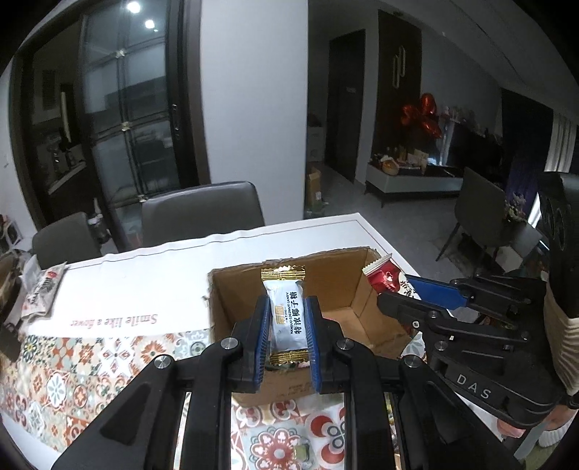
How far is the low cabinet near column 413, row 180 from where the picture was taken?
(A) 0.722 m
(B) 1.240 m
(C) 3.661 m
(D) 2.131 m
(D) 2.131 m
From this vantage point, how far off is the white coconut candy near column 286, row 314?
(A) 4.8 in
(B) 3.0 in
(A) 4.8 in
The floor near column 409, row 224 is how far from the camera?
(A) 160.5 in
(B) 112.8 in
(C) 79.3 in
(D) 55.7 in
(C) 79.3 in
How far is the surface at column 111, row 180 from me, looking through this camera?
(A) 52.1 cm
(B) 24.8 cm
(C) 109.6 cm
(C) 109.6 cm
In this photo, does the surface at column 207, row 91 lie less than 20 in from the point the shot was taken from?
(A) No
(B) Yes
(A) No
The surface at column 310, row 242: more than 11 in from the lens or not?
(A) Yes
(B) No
(A) Yes
